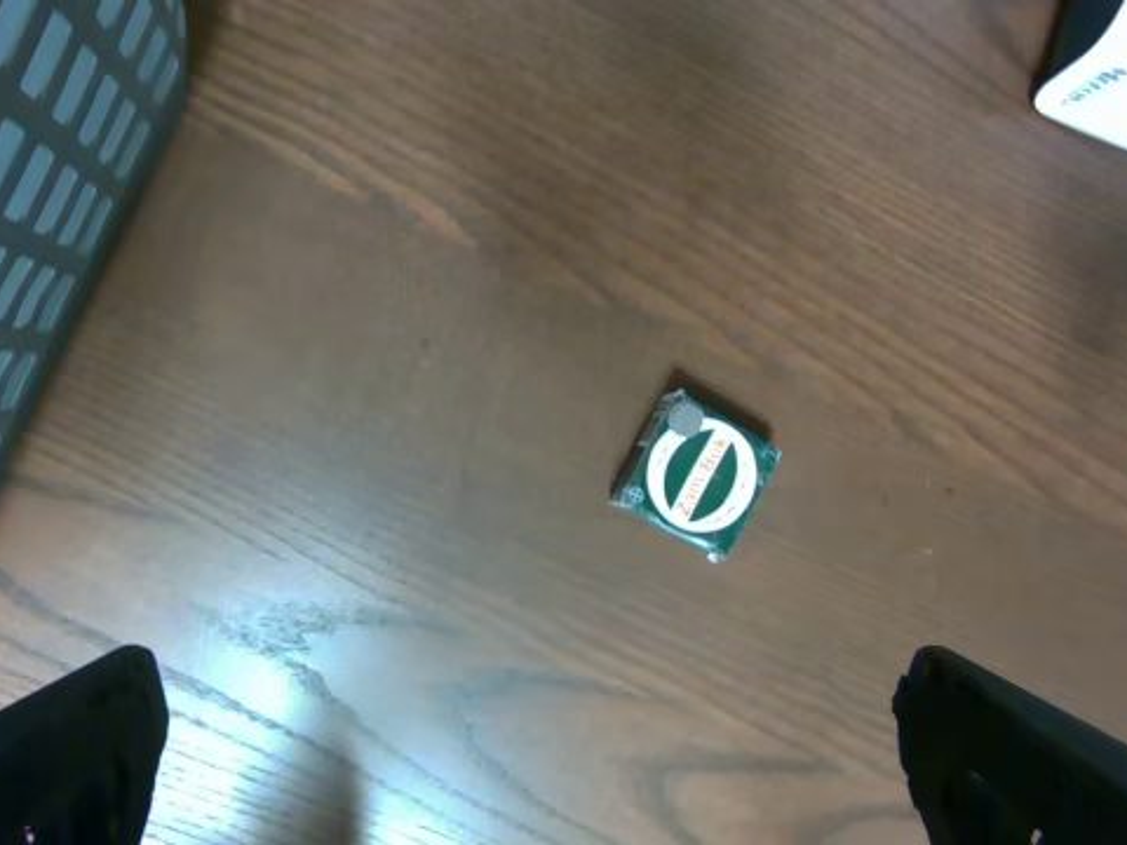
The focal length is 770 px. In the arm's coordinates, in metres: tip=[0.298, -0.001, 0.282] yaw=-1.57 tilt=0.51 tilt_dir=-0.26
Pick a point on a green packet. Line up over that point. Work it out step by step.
Green packet: at (698, 468)
Spot straight below the gripper: (439, 510)
Offset right in the image ≈ 0.125 m
Offset up in the image ≈ 0.023 m
Image right, in the arm's axes = (cos(yaw), sin(yaw)) = (cos(-1.57), sin(-1.57)) = (0.001, -1.000)
Image up, in the arm's axes = (-sin(yaw), cos(yaw)) = (1.000, 0.001)
Move = offset right · image right + offset up · image up = 0.125 · (0.001, -1.000) + 0.023 · (1.000, 0.001) = (0.023, -0.125) m
New position = tip + move = (0.298, -0.001) + (0.023, -0.125) = (0.321, -0.126) m
Length of the move = √(0.023² + (-0.125)²) = 0.127 m
Already lined up (within 0.02 m)? 0.127 ≥ 0.02, so no
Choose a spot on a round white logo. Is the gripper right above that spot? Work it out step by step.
Round white logo: at (677, 512)
Spot straight below the gripper: (439, 510)
Offset right in the image ≈ 0.115 m
Offset up in the image ≈ 0.001 m
Image right, in the arm's axes = (cos(yaw), sin(yaw)) = (cos(-1.57), sin(-1.57)) = (0.001, -1.000)
Image up, in the arm's axes = (-sin(yaw), cos(yaw)) = (1.000, 0.001)
Move = offset right · image right + offset up · image up = 0.115 · (0.001, -1.000) + 0.001 · (1.000, 0.001) = (0.001, -0.115) m
New position = tip + move = (0.298, -0.001) + (0.001, -0.115) = (0.299, -0.116) m
Length of the move = √(0.001² + (-0.115)²) = 0.115 m
Lined up (within 0.02 m)? 0.115 ≥ 0.02, so no
